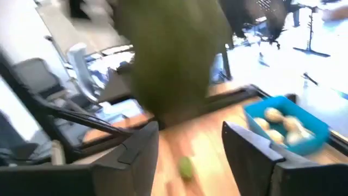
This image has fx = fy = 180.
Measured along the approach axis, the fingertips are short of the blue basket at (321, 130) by 0.250 metres.
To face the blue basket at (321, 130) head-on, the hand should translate 0.317 metres right and 0.153 metres down.
